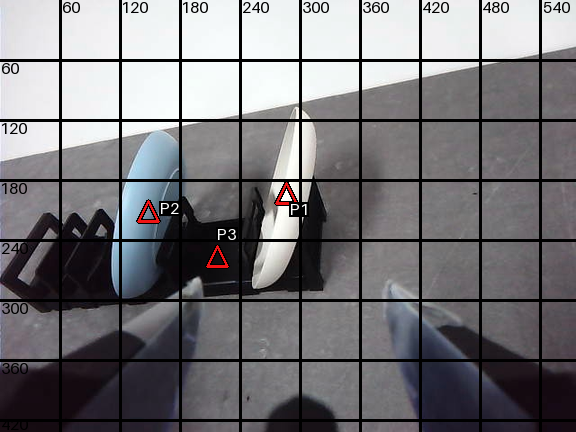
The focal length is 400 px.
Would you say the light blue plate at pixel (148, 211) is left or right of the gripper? left
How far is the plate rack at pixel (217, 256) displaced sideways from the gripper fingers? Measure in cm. left 10.3
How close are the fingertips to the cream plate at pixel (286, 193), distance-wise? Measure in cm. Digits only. 22.2
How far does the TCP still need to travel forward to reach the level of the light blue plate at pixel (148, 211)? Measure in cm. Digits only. 26.3
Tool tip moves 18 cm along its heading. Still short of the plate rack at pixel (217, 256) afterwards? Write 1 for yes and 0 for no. 1
